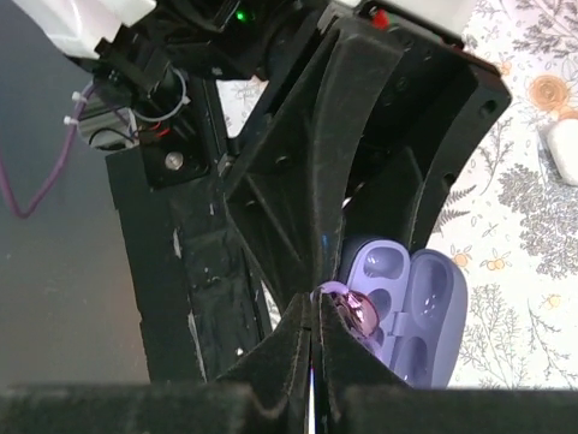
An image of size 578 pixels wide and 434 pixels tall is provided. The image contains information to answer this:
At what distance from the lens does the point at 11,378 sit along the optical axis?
499mm

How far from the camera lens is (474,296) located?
17.42 inches

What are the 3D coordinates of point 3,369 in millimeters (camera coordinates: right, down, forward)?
(-300, 161, 503)

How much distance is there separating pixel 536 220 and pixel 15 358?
1.816ft

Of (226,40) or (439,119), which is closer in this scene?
(439,119)

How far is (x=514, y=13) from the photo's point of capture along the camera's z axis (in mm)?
502

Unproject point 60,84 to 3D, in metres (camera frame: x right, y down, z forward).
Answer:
(-0.265, -0.153, 0.571)

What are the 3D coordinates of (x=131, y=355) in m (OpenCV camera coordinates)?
(-0.160, 0.141, 0.484)

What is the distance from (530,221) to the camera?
0.449 meters

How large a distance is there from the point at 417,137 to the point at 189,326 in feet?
1.166

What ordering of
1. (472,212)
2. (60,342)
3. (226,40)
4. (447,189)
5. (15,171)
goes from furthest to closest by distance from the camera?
(15,171), (60,342), (472,212), (226,40), (447,189)

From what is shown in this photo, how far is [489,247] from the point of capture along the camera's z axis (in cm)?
45.0

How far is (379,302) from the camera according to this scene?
0.571ft

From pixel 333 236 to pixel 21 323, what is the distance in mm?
467

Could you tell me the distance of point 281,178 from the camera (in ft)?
0.636

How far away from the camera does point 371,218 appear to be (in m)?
0.209

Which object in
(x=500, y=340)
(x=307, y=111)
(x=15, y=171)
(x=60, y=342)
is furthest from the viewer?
(x=15, y=171)

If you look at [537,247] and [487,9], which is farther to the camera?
[487,9]

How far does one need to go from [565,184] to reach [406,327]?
1.219 ft

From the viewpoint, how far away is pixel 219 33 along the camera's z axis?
0.857 ft

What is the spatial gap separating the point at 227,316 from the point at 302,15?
336mm

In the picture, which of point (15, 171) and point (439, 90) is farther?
point (15, 171)

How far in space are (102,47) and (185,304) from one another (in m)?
0.248
